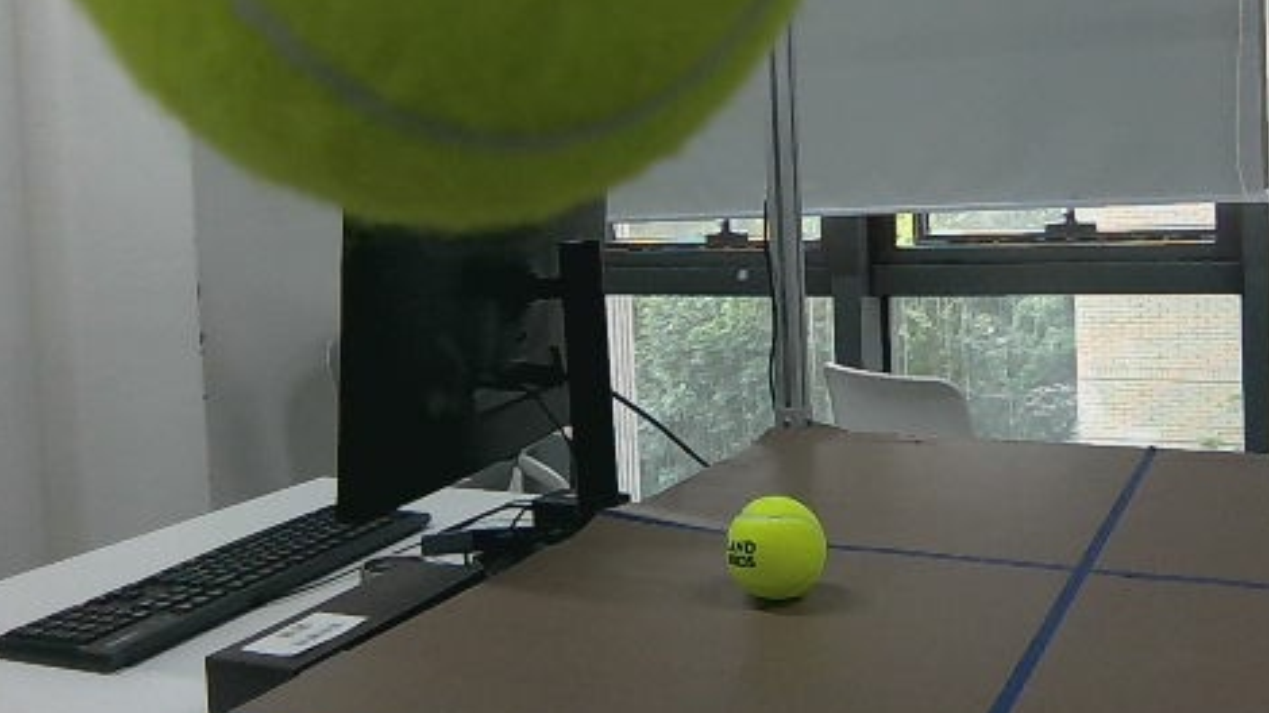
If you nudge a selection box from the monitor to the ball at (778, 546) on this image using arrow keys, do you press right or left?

Right

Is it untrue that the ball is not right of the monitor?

Yes

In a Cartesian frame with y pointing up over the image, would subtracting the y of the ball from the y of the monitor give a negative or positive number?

Positive

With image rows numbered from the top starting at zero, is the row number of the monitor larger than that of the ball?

No

